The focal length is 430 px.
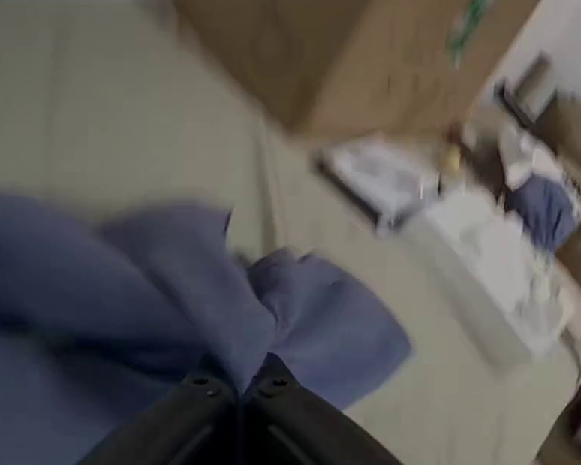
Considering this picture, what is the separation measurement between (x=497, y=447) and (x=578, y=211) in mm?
695

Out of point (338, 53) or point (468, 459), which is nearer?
point (468, 459)

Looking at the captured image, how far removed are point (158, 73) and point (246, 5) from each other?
0.206m

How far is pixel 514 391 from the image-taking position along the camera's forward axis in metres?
0.529

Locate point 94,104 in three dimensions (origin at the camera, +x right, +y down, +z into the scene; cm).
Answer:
(-27.3, -17.5, 53.2)

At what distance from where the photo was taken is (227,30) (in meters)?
0.745

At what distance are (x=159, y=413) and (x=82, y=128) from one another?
19.73 inches

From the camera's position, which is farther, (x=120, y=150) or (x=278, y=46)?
(x=278, y=46)

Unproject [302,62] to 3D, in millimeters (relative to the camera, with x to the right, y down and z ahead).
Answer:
(23, -259, 621)

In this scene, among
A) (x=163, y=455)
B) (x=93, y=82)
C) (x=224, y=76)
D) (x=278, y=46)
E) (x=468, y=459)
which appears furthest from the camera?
(x=224, y=76)

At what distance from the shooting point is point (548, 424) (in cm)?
51.6

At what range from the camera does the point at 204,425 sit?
82mm

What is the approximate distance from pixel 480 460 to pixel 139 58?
2.580ft

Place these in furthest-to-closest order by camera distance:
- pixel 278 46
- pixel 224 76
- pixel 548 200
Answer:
pixel 548 200 → pixel 224 76 → pixel 278 46

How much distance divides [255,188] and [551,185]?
2.372ft

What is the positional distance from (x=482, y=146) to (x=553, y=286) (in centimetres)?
46.4

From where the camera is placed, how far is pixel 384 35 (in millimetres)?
605

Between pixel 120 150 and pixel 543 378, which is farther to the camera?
pixel 543 378

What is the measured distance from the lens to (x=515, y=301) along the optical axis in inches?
22.12

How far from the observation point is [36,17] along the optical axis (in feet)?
2.024

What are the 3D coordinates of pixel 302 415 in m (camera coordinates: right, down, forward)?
(0.003, 0.039, 0.086)

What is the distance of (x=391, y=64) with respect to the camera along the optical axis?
67.1 centimetres

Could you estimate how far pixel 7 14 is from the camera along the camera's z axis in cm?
58.6
